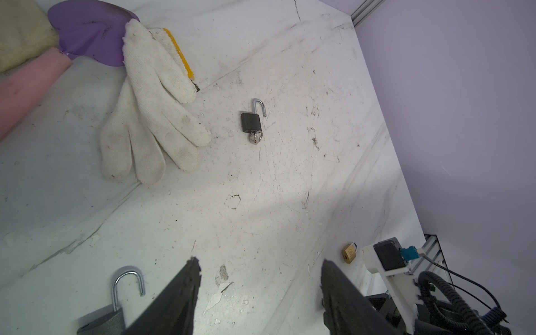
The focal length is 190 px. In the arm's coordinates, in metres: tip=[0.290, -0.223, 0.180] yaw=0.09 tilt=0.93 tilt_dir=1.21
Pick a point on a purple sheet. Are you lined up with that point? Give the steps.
Purple sheet: at (87, 38)
Spot straight below the gripper: (192, 252)
Offset right in the image ≈ -0.137 m
Offset up in the image ≈ 0.199 m
Image right, in the arm's axes = (cos(yaw), sin(yaw)) = (cos(0.09), sin(0.09)) = (0.996, 0.090)
Image up, in the arm's axes = (-sin(yaw), cos(yaw)) = (-0.090, 0.996)
Move = offset right × image right + offset up × image up = -0.137 × (0.996, 0.090) + 0.199 × (-0.090, 0.996) = (-0.154, 0.186) m
Goal = tip + move = (0.290, -0.223) + (-0.154, 0.186) = (0.136, -0.037) m
Distance to move = √((-0.154)² + 0.186²) = 0.241 m
Lined up (within 0.02 m)? 0.241 ≥ 0.02, so no
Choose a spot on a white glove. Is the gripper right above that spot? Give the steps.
White glove: at (151, 116)
Spot straight below the gripper: (192, 252)
Offset right in the image ≈ -0.068 m
Offset up in the image ≈ 0.139 m
Image right, in the arm's axes = (cos(yaw), sin(yaw)) = (cos(0.09), sin(0.09)) = (0.996, 0.090)
Image up, in the arm's axes = (-sin(yaw), cos(yaw)) = (-0.090, 0.996)
Move = offset right × image right + offset up × image up = -0.068 × (0.996, 0.090) + 0.139 × (-0.090, 0.996) = (-0.080, 0.132) m
Goal = tip + move = (0.290, -0.223) + (-0.080, 0.132) = (0.210, -0.091) m
Distance to move = √((-0.080)² + 0.132²) = 0.154 m
Lined up (within 0.02 m)? 0.154 ≥ 0.02, so no
